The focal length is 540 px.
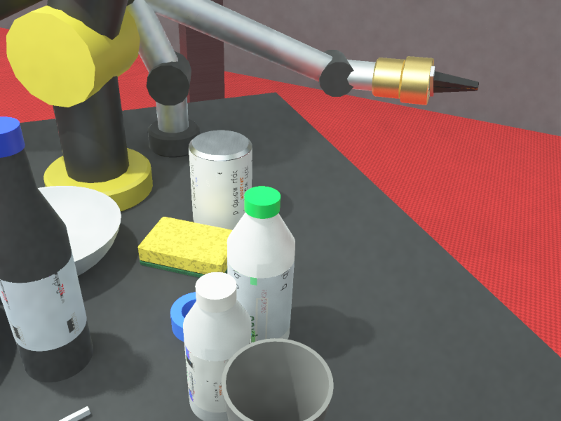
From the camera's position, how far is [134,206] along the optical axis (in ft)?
2.323

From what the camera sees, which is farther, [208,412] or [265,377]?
[208,412]

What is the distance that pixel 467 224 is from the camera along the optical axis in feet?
7.407

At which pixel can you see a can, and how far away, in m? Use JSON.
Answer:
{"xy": [219, 177], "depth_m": 0.613}

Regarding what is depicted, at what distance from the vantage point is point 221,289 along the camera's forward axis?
0.393m

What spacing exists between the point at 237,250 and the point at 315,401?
0.450ft

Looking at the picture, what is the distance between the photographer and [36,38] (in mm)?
572

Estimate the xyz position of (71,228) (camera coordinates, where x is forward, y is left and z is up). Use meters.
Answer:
(0.645, 0.250, -0.021)

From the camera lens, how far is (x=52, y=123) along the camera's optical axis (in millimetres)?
909

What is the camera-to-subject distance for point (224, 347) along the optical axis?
0.397 m

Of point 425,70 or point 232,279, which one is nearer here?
point 232,279

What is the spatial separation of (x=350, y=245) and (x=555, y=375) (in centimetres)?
25.4

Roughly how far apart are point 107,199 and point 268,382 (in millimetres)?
326

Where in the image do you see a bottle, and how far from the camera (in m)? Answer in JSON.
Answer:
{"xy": [263, 264], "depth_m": 0.448}

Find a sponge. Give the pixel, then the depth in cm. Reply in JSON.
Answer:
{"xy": [185, 248], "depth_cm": 59.5}

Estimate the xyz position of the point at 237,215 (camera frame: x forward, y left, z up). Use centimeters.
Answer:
(65.0, 5.2, -0.6)

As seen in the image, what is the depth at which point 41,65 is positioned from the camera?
589mm

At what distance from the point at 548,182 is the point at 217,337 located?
101.21 inches

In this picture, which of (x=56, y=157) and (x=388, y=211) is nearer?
(x=388, y=211)

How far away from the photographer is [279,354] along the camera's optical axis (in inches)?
15.64
